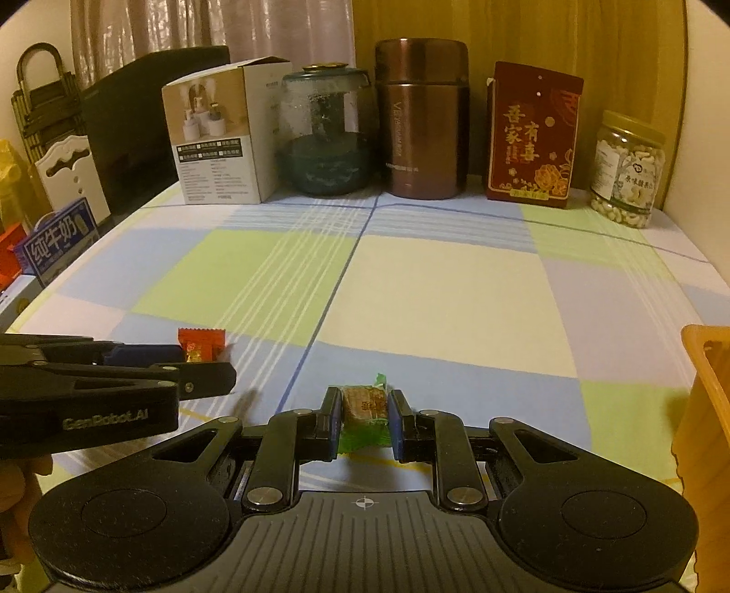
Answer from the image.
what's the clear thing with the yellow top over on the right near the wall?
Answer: it's a jar with a label on it, filled with small pale pieces.
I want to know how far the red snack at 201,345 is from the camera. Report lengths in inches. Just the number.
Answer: 8.0
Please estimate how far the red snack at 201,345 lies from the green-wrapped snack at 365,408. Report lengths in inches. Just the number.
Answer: 5.0
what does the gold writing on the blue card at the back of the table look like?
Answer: the card with gold writing at the back is actually red, not blue, and the writing is chinese characters.
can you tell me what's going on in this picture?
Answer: a black gripper is holding a small green-wrapped item over a table with a pastel checked cloth, with another gripper at the left and jars, boxes and a metallic brown container along the back.
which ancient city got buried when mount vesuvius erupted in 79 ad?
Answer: pompeii was buried by that eruption, along with nearby herculaneum.
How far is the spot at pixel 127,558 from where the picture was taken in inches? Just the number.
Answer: 1.3
